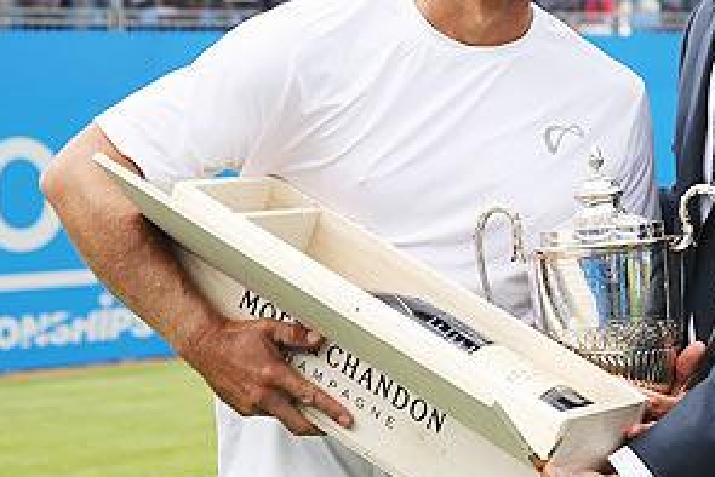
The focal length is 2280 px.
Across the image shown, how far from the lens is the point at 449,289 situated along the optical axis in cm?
338

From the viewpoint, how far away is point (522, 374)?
313 cm

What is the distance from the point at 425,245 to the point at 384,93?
251 mm

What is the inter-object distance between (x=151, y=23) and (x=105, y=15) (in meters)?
0.46

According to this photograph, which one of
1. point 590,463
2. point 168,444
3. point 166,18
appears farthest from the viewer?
point 166,18

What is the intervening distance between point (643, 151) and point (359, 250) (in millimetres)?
545

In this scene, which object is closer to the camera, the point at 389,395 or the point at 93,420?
the point at 389,395

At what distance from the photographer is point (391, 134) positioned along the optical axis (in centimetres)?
361

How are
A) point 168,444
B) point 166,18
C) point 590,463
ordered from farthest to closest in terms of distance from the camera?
1. point 166,18
2. point 168,444
3. point 590,463

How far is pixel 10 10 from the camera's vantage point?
643 inches

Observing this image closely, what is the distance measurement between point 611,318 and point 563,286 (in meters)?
0.09

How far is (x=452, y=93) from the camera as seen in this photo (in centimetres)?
362

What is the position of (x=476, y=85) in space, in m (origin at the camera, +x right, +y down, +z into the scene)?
(0.19, -0.24, 3.62)

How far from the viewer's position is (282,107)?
3.58 metres

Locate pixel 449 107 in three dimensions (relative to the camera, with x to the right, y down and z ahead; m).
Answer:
(0.15, -0.21, 3.62)

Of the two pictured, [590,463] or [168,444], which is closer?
[590,463]

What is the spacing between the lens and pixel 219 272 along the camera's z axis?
3483 millimetres

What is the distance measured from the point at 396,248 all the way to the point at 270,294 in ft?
0.87

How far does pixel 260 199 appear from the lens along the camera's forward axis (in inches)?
141

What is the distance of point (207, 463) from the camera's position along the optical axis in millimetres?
11964

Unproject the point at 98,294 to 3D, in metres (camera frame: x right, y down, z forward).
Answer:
(-1.86, 0.40, 16.64)

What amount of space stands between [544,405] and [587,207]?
0.44 metres

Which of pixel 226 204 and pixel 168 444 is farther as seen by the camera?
pixel 168 444
